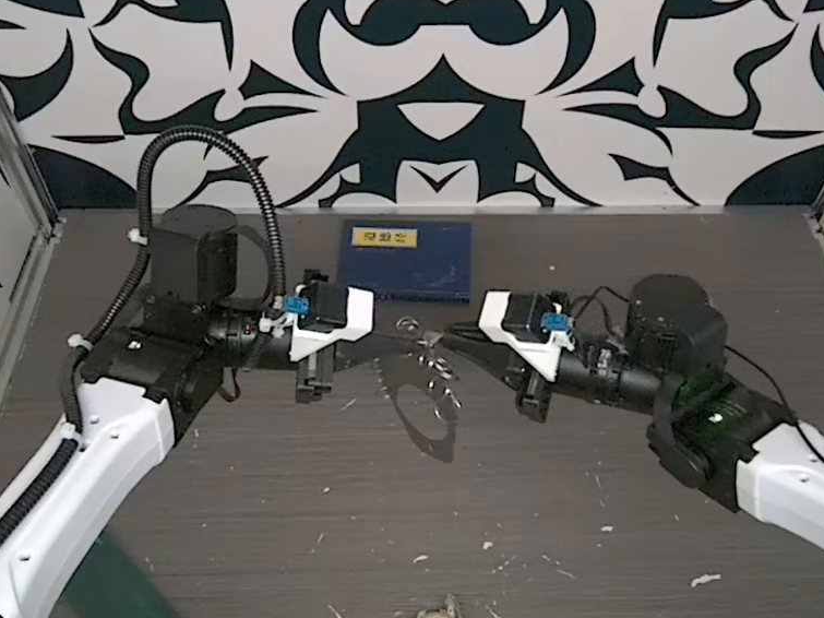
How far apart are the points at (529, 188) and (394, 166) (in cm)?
20.7
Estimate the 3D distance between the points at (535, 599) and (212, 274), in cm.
51.2
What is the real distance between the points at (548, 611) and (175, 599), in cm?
39.4
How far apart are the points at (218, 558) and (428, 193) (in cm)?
61.4
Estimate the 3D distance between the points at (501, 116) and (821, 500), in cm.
73.3
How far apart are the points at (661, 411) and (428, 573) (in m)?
0.38
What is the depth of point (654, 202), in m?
1.26
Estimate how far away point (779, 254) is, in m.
1.22
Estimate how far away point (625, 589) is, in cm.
88.1
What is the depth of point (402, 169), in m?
1.22
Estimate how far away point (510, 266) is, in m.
1.14
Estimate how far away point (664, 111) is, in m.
1.15
